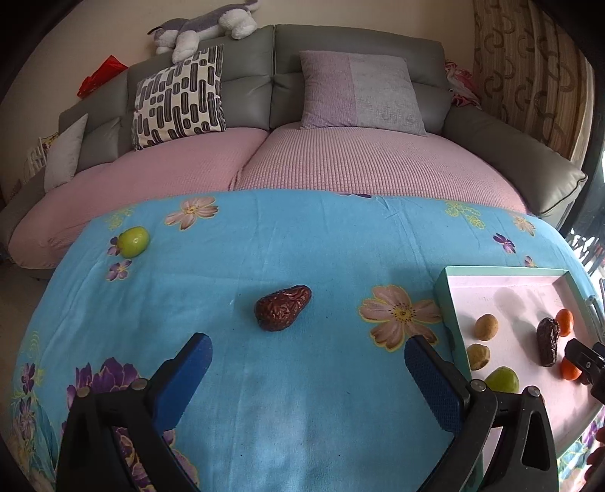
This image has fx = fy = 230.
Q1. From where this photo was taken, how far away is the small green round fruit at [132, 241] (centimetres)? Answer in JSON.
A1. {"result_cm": 24.6}

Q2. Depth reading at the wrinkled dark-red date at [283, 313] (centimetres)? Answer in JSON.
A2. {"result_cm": 18.3}

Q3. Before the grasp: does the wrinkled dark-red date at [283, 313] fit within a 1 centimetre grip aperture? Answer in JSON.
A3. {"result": false}

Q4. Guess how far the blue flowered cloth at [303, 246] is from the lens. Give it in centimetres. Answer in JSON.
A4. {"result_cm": 26.3}

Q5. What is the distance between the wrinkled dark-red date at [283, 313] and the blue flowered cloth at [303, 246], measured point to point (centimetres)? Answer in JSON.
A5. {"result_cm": 10.1}

